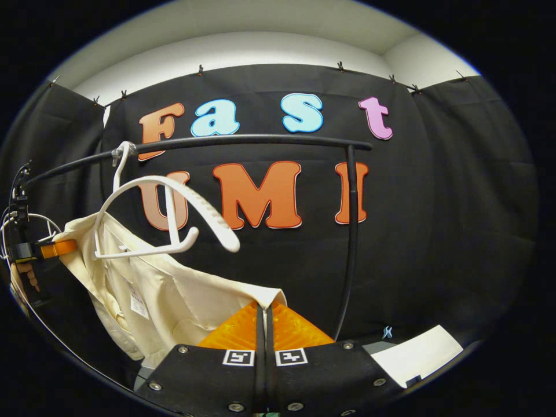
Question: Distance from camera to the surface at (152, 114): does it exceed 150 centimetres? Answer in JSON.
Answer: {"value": false}

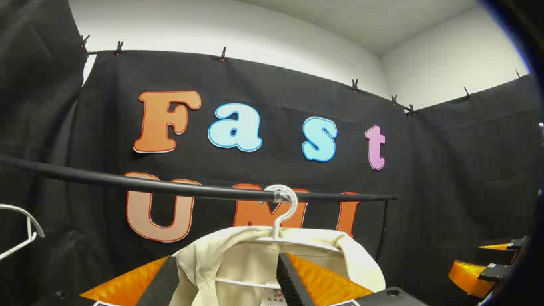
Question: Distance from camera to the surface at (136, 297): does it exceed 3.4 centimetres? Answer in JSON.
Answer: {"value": true}

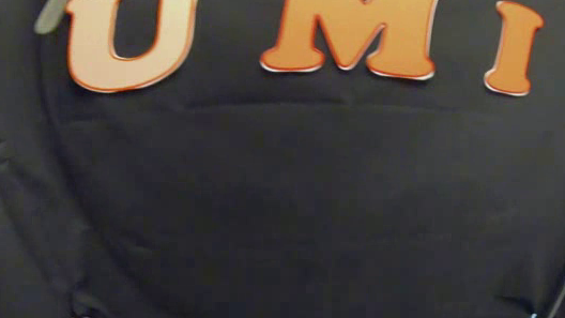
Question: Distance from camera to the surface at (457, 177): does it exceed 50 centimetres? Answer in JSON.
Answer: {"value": true}

